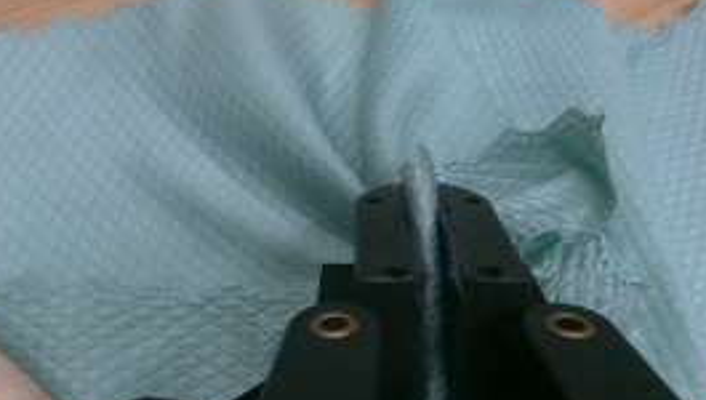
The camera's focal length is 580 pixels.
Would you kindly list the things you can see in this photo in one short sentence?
A light teal textured cloth, a black two-jawed gripper and a wooden-looking surface are in view.
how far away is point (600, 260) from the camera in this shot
It's about 4.1 in away.
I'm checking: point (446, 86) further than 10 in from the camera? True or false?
False
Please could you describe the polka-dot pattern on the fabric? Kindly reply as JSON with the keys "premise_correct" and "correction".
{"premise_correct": false, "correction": "The fabric has a diamond-shaped grid texture, not polka dots."}
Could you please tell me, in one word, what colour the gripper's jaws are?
Black
